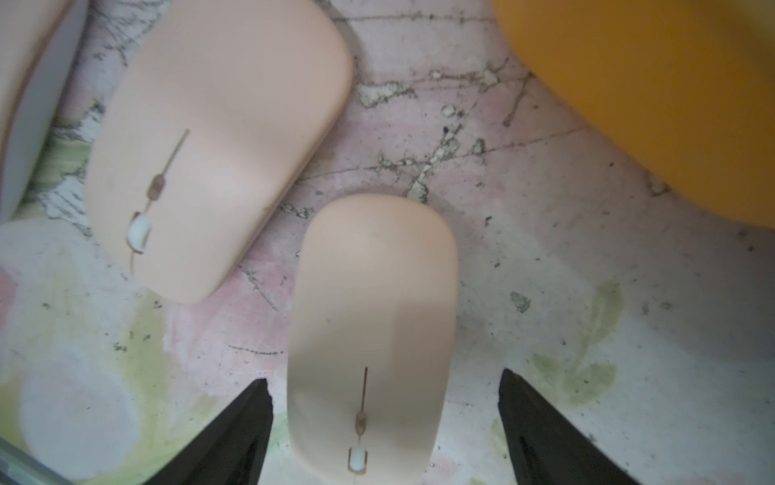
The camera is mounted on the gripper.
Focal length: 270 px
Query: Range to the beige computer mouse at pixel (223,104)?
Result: 8 cm.
